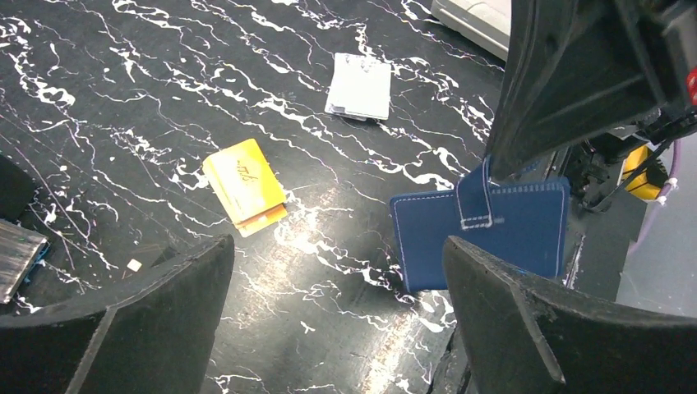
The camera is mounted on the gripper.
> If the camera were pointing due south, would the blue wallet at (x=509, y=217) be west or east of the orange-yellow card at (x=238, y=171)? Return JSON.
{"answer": "west"}
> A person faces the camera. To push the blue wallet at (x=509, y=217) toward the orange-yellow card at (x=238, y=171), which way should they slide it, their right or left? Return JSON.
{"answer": "right"}
